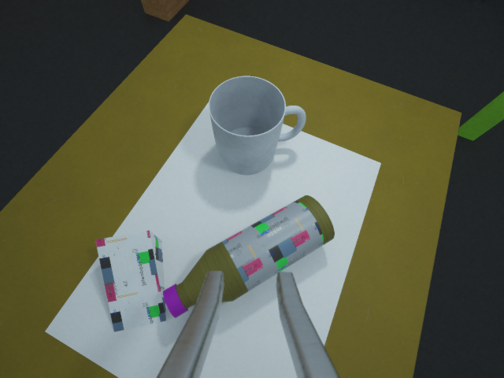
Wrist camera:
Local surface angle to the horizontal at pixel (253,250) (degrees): 1
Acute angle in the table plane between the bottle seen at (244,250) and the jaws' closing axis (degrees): 31
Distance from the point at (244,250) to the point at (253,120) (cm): 20
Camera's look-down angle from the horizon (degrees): 66
